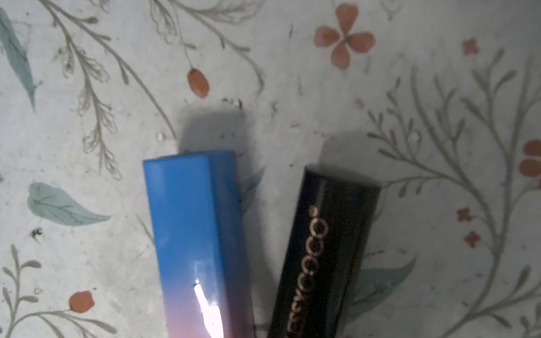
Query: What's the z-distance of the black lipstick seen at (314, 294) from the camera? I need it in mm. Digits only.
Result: 85
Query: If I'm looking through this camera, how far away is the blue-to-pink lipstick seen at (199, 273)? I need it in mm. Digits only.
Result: 91
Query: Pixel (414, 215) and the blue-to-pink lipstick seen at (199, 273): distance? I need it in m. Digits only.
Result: 0.058
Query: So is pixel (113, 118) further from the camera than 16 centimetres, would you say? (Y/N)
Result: N
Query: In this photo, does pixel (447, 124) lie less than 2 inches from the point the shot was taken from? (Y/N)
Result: N
